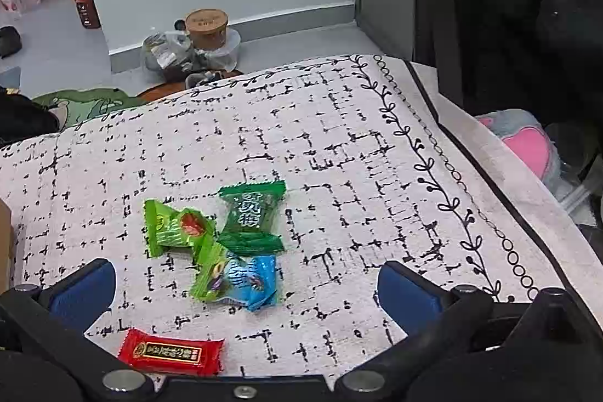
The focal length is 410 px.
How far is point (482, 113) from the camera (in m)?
0.329
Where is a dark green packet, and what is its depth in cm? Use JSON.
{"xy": [253, 217], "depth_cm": 29.4}
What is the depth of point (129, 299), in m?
0.294
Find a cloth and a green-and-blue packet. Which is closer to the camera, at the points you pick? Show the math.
Cloth: pixel (343, 154), depth ~ 36.0 cm
Green-and-blue packet: pixel (237, 280), depth ~ 26.9 cm
Depths: 26.9 < 36.0
Closer: green-and-blue packet
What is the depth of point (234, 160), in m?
0.365
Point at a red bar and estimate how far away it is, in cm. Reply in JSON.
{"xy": [171, 351], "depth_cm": 24.6}
